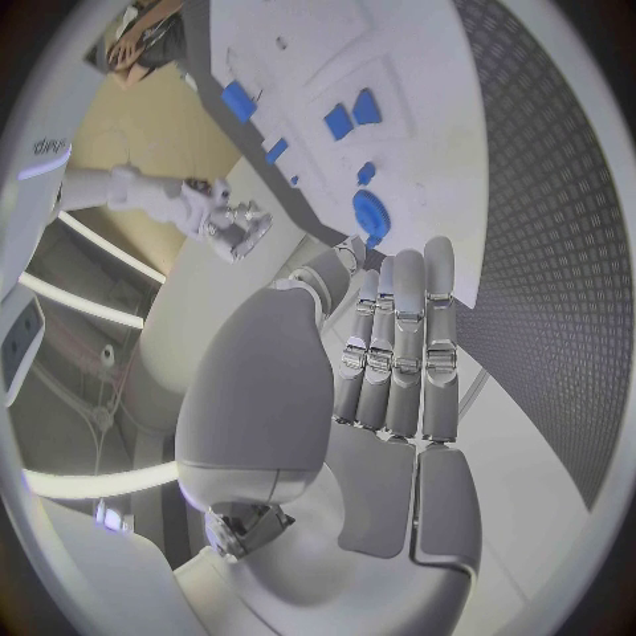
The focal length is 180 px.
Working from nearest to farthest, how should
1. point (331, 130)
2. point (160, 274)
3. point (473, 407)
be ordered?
point (331, 130), point (473, 407), point (160, 274)

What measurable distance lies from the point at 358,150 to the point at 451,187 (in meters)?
0.10

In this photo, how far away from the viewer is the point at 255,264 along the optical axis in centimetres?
150.1

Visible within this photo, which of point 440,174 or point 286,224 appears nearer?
point 440,174

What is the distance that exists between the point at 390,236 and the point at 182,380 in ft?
6.29

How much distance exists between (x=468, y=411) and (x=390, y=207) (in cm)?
82.6

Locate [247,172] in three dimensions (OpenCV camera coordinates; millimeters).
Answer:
(-648, -1034, 1304)

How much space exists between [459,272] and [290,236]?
1.62m

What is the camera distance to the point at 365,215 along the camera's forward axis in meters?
0.22

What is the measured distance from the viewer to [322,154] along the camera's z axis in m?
0.21

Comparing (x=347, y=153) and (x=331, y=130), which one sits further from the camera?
(x=347, y=153)

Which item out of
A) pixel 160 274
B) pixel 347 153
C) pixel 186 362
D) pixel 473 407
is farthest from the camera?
pixel 160 274

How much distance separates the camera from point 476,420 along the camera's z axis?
56.5 centimetres

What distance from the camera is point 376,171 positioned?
0.532 feet

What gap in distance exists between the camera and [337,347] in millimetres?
1160

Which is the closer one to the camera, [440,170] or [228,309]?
[440,170]

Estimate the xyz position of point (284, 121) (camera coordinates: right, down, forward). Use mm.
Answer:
(-53, -228, 195)

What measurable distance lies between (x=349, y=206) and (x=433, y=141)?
0.19m

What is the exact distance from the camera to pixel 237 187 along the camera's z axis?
1.32 metres

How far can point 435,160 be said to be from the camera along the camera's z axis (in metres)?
0.10

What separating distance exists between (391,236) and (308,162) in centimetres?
15.7

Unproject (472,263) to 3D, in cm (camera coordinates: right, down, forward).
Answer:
(14.7, -4.5, 13.6)

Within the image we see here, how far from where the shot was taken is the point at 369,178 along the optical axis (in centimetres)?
15.2
